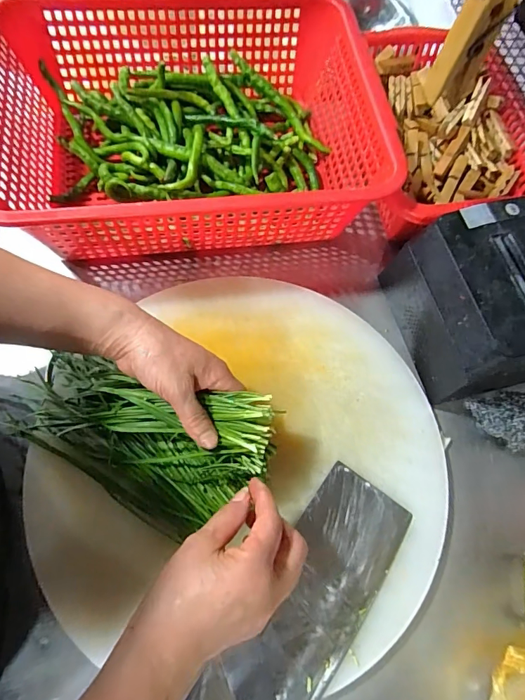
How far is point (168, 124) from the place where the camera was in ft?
1.627

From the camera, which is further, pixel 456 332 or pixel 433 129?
pixel 433 129

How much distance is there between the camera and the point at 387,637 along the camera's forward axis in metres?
0.337

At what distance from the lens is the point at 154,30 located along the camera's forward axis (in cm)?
48.9

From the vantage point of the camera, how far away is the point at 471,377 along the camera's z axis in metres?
0.373

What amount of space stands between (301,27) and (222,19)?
0.094m

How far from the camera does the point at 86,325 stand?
1.005ft

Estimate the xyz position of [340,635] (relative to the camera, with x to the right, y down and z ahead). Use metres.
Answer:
(0.061, 0.227, 0.336)

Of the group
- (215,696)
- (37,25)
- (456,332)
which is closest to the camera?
(215,696)

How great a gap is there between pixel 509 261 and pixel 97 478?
15.72 inches

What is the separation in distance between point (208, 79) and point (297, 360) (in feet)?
1.146

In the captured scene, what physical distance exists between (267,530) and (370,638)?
15.5 centimetres

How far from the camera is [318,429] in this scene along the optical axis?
0.396 meters

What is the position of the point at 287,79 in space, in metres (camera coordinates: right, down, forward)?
(0.033, -0.352, 0.561)

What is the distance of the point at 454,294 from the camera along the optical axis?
0.372 m

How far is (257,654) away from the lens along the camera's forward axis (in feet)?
1.058

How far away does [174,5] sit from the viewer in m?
0.471

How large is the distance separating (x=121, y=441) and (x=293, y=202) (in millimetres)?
258

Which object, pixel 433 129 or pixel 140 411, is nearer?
pixel 140 411

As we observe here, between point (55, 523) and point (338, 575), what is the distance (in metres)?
0.242

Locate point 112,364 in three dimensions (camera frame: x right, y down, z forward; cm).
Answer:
(-13.9, 1.4, 39.1)

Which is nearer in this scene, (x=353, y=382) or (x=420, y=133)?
(x=353, y=382)

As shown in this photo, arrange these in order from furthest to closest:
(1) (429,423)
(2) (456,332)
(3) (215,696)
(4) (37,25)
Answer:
(4) (37,25), (1) (429,423), (2) (456,332), (3) (215,696)
